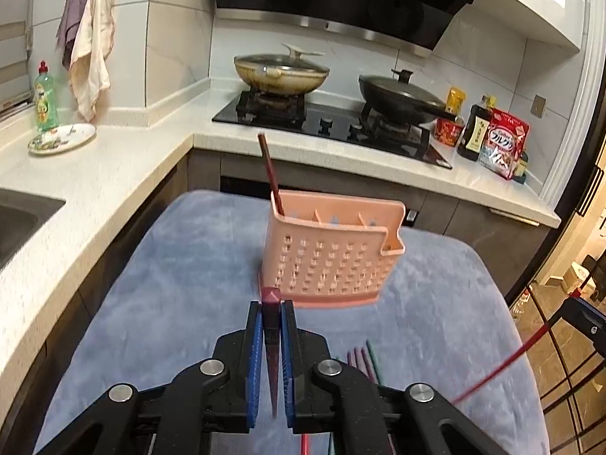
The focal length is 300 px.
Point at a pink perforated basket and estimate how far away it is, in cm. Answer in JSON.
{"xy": [333, 250], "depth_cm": 35.2}
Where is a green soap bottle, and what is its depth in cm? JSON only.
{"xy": [44, 94], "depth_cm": 63.7}
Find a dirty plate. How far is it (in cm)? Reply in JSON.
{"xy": [63, 138], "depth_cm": 64.0}
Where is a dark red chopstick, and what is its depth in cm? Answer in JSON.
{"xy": [263, 140], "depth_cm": 34.0}
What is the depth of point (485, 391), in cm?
30.9
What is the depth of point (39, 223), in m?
0.38
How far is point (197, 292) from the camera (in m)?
0.41
